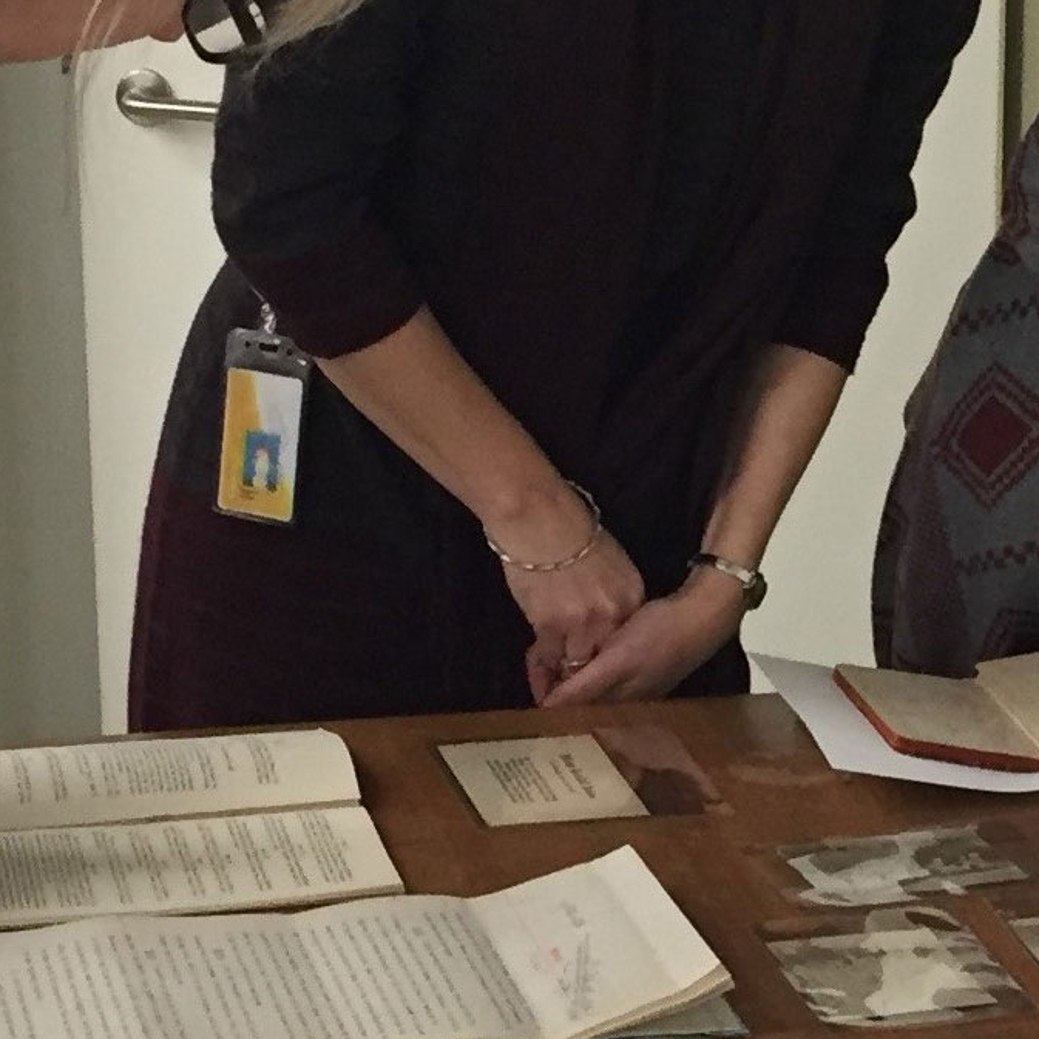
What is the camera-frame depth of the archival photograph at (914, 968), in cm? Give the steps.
Edge pixels: (770, 942), (1026, 1005)
Real span across the line of sight ≈ 12.2 cm
Span in pixels = √((1026 - 770)² + (1005 - 942)²) = 264 px
Focal length ≈ 2880 px
Distance = focal length · real span / span in pixels = 2880 · 12.2 / 264 = 133.1 cm
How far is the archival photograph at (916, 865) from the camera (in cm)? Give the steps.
Edge pixels: (801, 895), (1024, 870)
Real span across the line of sight ≈ 11.4 cm
Span in pixels = √((1024 - 801)² + (895 - 870)²) = 224 px
Distance = focal length · real span / span in pixels = 2880 · 11.4 / 224 = 146.6 cm
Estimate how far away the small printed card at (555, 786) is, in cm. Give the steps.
Edge pixels: (440, 748), (645, 815)
Real span across the line of sight ≈ 11.6 cm
Span in pixels = √((645 - 440)² + (815 - 748)²) = 216 px
Distance = focal length · real span / span in pixels = 2880 · 11.6 / 216 = 154.7 cm
